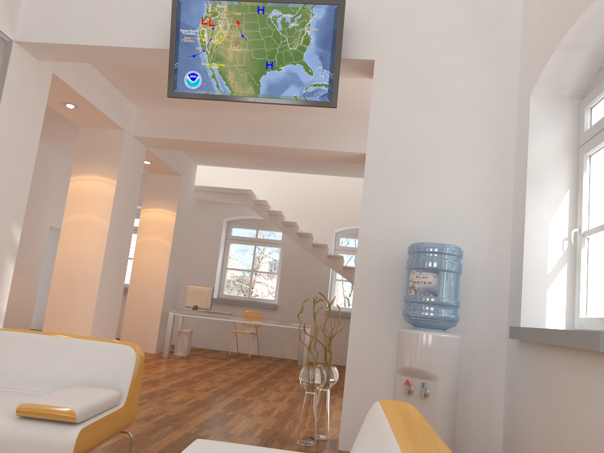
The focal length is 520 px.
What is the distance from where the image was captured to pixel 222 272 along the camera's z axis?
1094cm

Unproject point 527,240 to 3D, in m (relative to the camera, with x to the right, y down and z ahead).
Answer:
(1.53, 0.10, 3.54)

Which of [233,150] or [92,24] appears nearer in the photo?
[92,24]

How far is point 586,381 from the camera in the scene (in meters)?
2.41

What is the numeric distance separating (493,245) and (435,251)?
2.19ft

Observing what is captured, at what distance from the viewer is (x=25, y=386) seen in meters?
2.80

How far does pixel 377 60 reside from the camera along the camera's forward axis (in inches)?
165

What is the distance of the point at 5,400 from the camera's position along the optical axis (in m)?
2.55

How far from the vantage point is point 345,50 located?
4248 mm

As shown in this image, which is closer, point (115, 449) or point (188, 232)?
point (115, 449)

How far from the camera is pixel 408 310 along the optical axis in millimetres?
3503

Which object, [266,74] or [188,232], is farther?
[188,232]

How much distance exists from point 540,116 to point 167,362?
19.6ft

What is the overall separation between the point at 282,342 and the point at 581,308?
24.4ft

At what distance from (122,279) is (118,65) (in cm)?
284

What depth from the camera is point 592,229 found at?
10.8ft

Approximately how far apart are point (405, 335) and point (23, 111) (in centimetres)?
393

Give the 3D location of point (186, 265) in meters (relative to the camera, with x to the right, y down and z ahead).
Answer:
(-2.36, 0.79, 10.68)

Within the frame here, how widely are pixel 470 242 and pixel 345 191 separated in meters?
6.77

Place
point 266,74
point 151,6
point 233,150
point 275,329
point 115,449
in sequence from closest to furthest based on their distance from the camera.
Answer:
1. point 115,449
2. point 266,74
3. point 151,6
4. point 233,150
5. point 275,329

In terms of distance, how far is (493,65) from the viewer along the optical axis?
410cm

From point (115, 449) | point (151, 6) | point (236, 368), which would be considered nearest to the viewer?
point (115, 449)

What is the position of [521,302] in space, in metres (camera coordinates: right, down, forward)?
(1.46, 0.50, 3.48)
